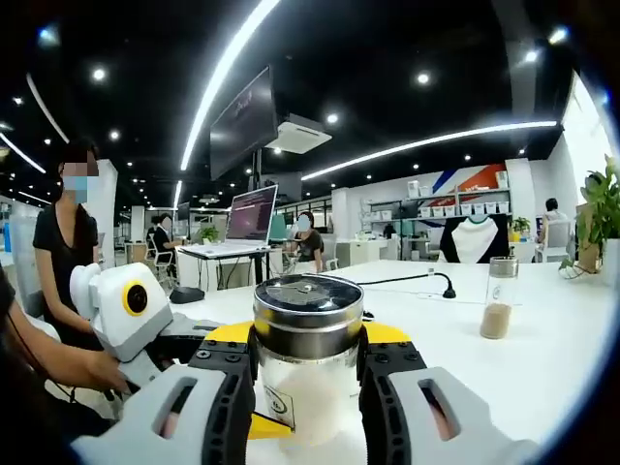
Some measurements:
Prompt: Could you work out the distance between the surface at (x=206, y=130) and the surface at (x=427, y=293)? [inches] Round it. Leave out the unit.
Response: 155

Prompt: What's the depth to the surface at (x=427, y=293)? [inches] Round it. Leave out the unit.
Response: 18

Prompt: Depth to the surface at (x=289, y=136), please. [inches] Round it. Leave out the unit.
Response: 118

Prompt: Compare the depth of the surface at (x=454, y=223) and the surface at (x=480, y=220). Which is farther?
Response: surface at (x=454, y=223)

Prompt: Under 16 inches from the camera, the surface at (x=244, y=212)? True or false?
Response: False.

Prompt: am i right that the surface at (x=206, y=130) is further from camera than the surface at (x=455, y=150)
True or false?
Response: False.

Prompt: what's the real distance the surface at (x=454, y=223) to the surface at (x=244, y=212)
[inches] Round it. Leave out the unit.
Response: 46

